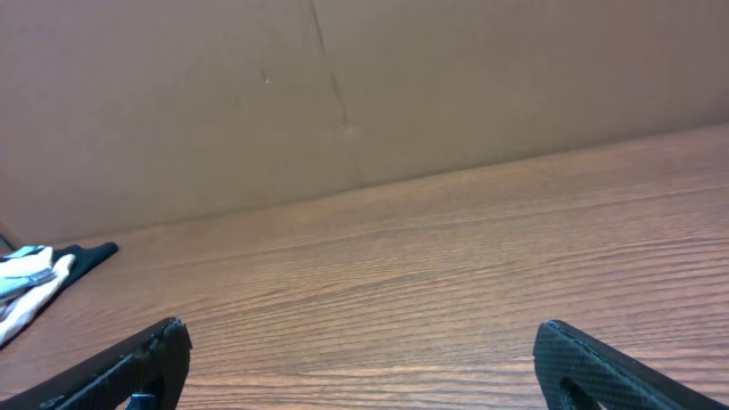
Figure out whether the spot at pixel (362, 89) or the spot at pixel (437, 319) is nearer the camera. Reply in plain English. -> That would be the spot at pixel (437, 319).
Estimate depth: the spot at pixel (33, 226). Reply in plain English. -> The spot at pixel (33, 226) sits about 79.9 centimeters away.
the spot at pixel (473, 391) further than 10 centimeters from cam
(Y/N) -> Y
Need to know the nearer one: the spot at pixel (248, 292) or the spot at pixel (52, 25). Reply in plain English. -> Pretty sure it's the spot at pixel (248, 292).
